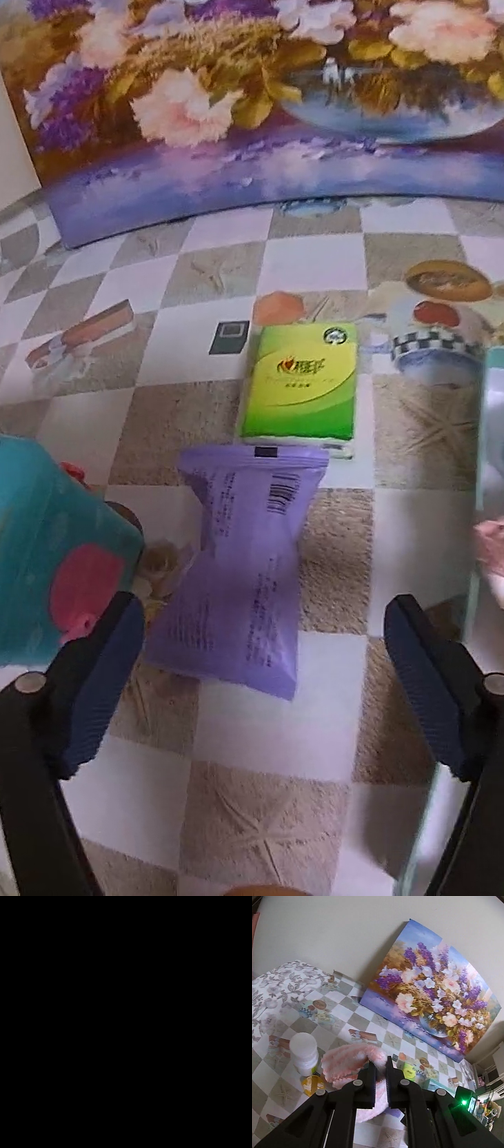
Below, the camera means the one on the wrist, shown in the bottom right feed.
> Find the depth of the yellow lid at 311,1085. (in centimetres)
approx. 19.6 cm
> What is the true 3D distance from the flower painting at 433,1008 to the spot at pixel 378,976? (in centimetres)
approx. 24.5 cm
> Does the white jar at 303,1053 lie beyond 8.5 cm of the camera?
yes
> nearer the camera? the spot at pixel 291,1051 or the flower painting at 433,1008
the spot at pixel 291,1051
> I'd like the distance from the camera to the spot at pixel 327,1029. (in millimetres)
approx. 325 mm
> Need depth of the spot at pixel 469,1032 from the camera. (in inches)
approx. 17.3 in
